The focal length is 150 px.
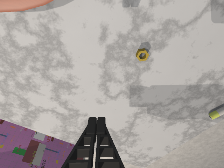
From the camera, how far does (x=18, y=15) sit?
14.9 centimetres

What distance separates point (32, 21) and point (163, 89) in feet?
0.591

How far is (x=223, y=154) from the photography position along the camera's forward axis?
2.091 metres

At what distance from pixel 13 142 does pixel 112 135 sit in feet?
1.353

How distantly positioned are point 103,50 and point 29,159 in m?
0.501

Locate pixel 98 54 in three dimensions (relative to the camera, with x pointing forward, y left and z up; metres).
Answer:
(0.177, 0.015, 0.035)

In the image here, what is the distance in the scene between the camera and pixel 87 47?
0.171m

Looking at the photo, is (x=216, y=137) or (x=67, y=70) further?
(x=216, y=137)

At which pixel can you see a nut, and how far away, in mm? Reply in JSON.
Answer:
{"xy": [143, 57], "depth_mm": 179}

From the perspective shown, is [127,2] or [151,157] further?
[151,157]

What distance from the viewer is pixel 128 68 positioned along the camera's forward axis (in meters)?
0.191

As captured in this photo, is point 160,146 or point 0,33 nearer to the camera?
point 0,33

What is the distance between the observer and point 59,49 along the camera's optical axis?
171 millimetres

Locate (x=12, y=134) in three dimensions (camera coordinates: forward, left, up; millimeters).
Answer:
(512, 341, -171)

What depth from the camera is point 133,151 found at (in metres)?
0.303

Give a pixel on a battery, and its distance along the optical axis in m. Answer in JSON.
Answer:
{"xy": [216, 113], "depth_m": 0.237}

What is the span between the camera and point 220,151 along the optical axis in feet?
6.702

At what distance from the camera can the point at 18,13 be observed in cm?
14.8

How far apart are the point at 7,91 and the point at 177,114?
0.834ft
